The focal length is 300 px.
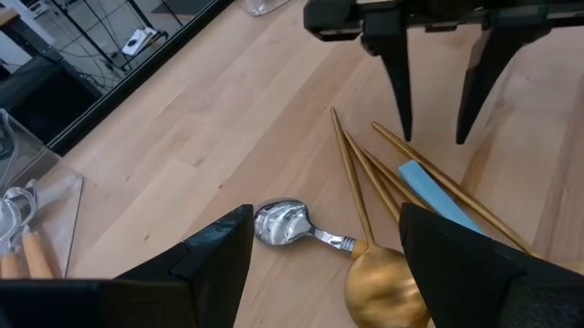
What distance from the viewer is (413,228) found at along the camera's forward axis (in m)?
0.091

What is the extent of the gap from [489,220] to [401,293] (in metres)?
0.074

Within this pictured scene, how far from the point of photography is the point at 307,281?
20.1 centimetres

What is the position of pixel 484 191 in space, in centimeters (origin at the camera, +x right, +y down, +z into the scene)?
(12.8, 1.7, 19.7)

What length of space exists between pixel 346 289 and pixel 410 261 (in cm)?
9.4

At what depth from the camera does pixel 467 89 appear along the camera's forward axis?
19.0 cm

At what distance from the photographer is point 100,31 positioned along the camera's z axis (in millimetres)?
3036

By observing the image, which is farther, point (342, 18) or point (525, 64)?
point (525, 64)

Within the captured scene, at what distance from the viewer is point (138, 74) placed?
0.491 metres

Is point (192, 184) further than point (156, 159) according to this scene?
No

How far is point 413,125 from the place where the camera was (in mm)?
251

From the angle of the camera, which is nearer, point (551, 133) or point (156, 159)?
point (551, 133)

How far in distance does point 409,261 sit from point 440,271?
0.72 inches

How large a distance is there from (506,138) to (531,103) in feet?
0.133

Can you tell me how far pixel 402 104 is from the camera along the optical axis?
202 millimetres

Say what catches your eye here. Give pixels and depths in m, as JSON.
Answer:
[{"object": "gold bowls", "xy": [383, 287], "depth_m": 0.170}]

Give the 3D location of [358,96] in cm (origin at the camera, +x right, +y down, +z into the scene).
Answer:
(6.4, -7.1, 29.6)

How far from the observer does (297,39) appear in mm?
406
